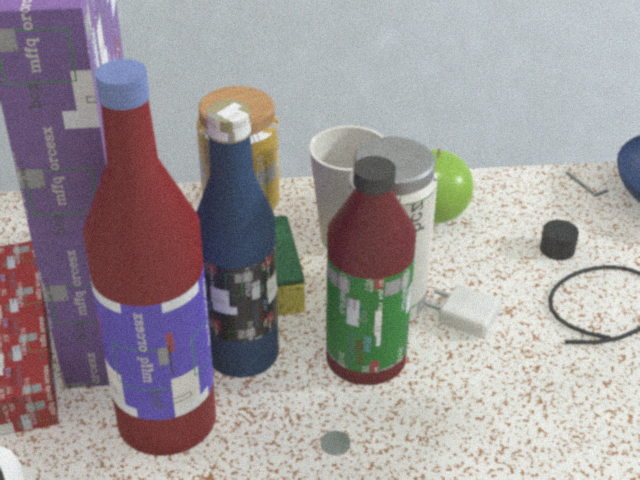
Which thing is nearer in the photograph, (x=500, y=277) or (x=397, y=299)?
(x=397, y=299)

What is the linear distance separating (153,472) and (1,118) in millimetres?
710

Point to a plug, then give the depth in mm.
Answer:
(467, 310), 852 mm

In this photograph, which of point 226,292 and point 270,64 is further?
point 270,64

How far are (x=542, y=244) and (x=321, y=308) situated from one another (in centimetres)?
21.9

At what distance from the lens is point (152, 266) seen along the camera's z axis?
0.640 metres

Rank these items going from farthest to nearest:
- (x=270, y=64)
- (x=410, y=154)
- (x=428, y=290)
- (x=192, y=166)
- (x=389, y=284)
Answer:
1. (x=192, y=166)
2. (x=270, y=64)
3. (x=428, y=290)
4. (x=410, y=154)
5. (x=389, y=284)

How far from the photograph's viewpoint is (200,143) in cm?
93.4

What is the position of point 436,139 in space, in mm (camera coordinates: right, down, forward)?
(159, -137, 1385)

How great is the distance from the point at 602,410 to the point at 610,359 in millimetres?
58

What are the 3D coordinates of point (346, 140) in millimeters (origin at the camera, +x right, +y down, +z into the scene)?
(24, -91, 924)

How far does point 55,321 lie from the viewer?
0.758 m

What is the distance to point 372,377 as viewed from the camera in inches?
31.62

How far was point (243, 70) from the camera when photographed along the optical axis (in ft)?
4.238

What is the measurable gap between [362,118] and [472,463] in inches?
27.16

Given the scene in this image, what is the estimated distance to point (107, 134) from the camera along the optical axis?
60.9 centimetres

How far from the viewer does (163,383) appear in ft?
2.313

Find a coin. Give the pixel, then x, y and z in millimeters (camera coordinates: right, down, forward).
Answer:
(335, 443), at (12, 152, 760)

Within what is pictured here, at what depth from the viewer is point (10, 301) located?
32.54 inches
